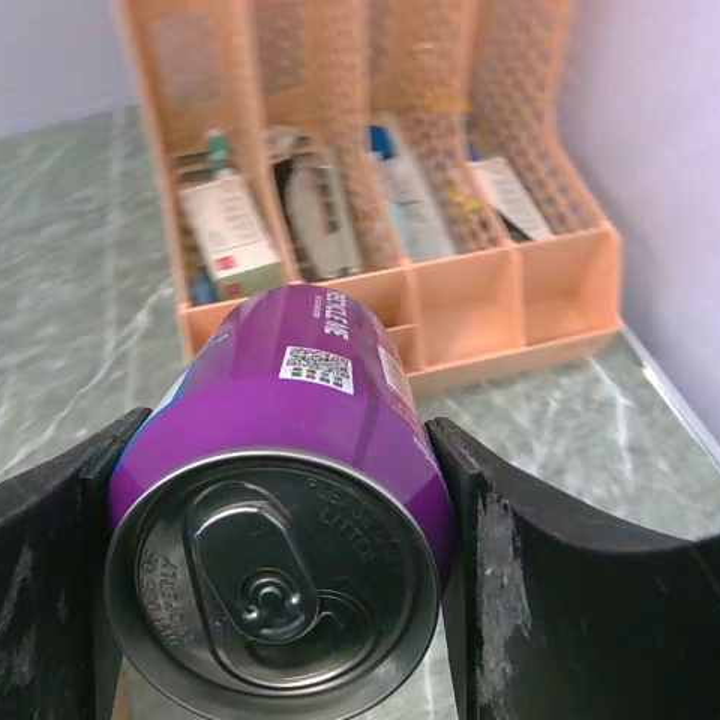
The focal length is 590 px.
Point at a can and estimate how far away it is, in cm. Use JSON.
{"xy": [279, 563], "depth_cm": 9.5}
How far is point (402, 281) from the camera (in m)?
0.426
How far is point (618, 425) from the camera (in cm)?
45.9
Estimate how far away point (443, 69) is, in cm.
48.7
